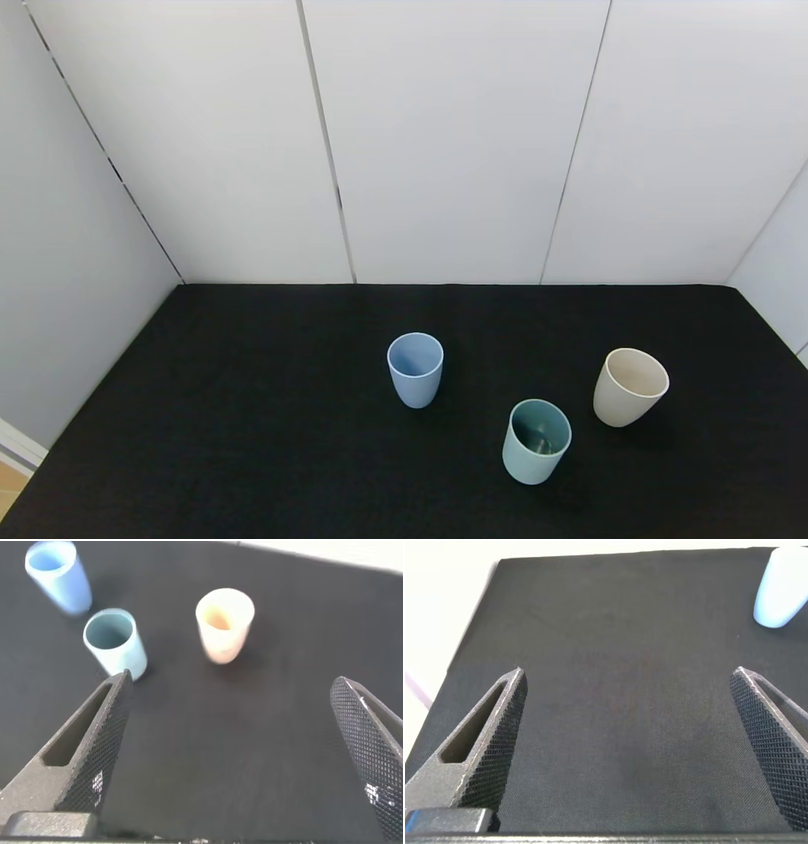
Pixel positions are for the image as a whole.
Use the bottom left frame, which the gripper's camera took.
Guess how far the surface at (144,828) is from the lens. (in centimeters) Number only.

36.4

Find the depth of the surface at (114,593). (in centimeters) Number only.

54.4

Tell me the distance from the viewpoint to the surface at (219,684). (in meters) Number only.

0.451

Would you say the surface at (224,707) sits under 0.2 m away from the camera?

no

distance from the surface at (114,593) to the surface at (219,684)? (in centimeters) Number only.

28.6

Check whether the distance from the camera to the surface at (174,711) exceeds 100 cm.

no

